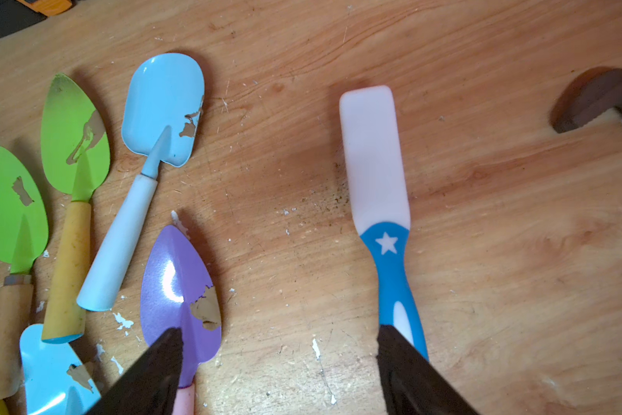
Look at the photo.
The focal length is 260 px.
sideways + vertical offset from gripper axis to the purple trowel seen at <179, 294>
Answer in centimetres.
Left 8.4 centimetres / down 7.4 centimetres.

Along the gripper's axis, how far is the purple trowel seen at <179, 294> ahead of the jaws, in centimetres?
Approx. 9.1 centimetres.

